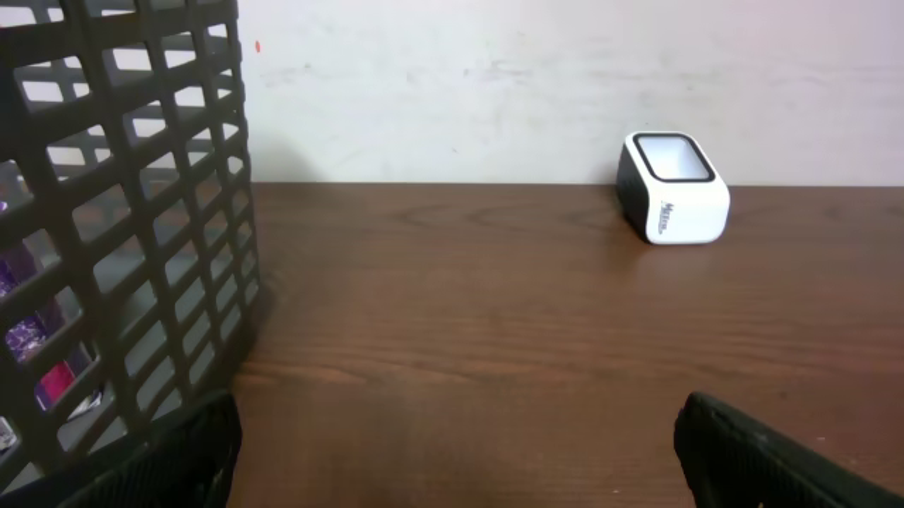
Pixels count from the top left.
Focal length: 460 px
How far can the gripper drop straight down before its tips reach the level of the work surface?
6.5 inches
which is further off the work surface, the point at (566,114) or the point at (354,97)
the point at (354,97)
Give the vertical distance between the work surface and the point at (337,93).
4.9 inches
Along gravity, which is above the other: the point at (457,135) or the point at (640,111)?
the point at (640,111)
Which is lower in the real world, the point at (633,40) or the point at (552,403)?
the point at (552,403)
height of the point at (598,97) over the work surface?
4.7 inches
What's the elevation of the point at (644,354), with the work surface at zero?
0.0 inches
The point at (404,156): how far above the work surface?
1.8 inches
